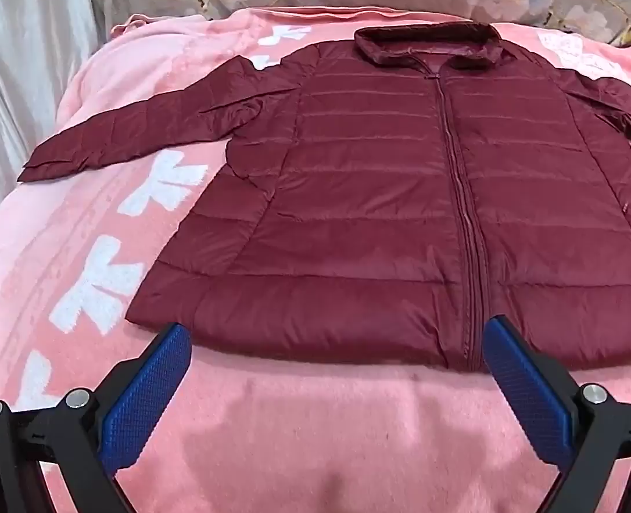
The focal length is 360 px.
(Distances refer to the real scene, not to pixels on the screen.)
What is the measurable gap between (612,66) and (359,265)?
744 mm

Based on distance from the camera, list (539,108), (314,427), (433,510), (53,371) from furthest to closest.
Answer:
1. (539,108)
2. (53,371)
3. (314,427)
4. (433,510)

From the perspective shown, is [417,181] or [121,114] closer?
[417,181]

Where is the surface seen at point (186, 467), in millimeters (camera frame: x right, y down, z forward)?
(-87, 143, 199)

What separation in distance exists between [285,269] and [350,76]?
352 millimetres

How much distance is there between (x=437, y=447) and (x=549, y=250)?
0.17m

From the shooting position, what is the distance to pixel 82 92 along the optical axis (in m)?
0.57

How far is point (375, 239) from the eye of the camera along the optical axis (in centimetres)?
26.4

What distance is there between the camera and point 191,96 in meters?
0.49

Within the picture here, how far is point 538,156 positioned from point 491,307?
0.21 metres

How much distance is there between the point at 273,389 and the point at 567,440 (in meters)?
0.20

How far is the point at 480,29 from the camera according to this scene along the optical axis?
0.45 meters

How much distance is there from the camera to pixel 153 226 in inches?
13.89

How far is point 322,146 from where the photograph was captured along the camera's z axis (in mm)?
368

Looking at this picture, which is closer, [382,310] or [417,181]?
[382,310]

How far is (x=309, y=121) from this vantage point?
0.41 meters

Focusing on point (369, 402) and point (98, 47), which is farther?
point (98, 47)

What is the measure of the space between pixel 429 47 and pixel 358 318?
0.50m

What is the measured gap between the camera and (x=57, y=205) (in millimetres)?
408

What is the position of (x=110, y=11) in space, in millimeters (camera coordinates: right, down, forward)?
(-493, -547, 584)

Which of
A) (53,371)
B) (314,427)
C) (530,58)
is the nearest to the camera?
(314,427)

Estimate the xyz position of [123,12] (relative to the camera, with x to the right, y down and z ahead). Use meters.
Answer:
(-0.478, -0.566, 0.618)

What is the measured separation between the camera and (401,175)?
1.037 feet
